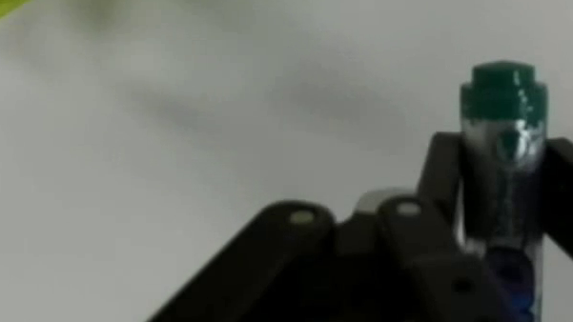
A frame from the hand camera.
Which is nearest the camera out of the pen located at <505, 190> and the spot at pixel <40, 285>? the pen located at <505, 190>
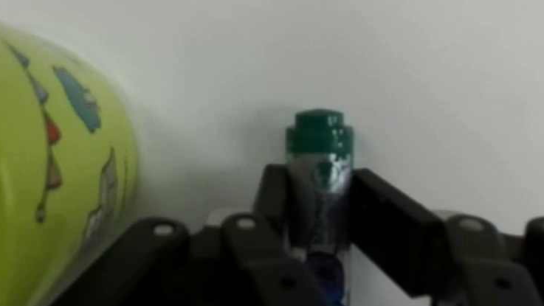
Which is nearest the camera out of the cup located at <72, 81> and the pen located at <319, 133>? the cup
